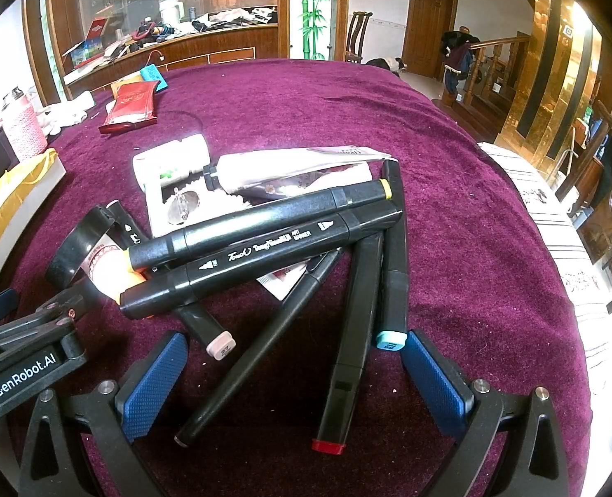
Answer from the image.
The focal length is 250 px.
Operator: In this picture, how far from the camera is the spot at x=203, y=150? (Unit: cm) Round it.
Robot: Approx. 17 centimeters
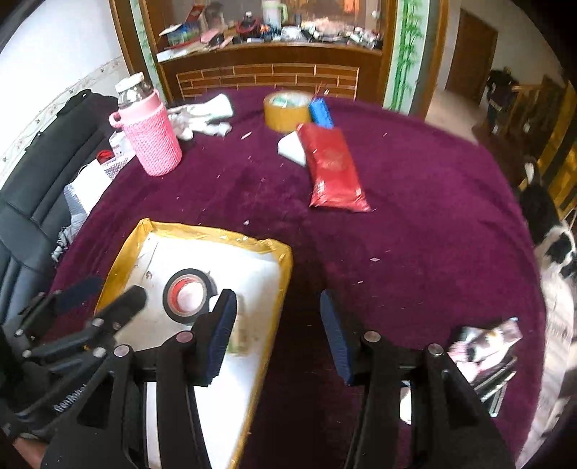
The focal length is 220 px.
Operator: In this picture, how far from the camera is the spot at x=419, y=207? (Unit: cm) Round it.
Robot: Approx. 29 centimeters
